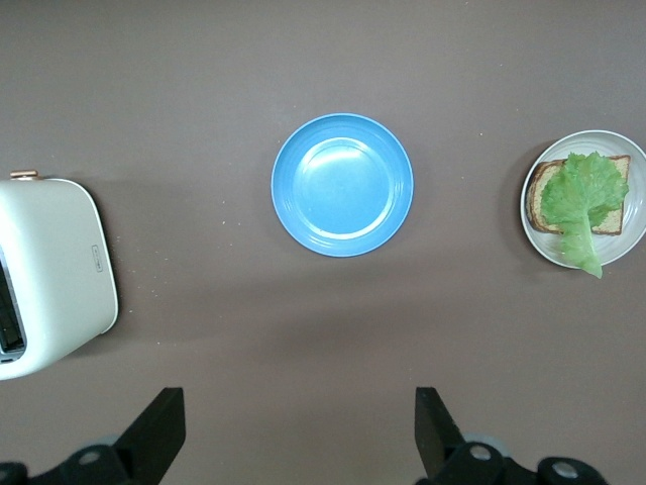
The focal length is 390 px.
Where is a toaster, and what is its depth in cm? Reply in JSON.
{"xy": [57, 278], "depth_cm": 45.1}
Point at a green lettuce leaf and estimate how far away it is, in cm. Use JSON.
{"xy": [588, 189], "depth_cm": 52.4}
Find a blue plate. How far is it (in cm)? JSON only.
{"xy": [341, 177], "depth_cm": 56.2}
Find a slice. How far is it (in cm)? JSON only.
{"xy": [546, 171], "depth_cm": 55.0}
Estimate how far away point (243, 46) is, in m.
0.537
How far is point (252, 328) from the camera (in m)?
0.600
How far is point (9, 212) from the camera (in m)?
0.410
